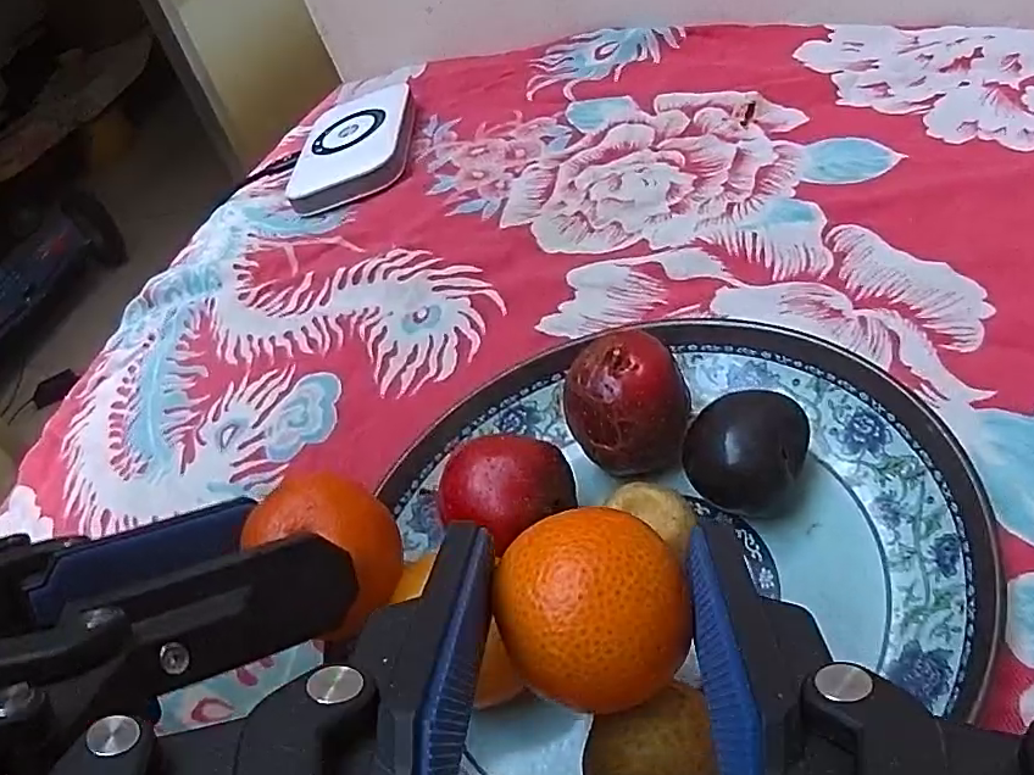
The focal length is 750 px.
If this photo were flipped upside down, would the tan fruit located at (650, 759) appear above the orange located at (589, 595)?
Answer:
yes
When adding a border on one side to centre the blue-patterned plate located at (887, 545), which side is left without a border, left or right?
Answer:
left
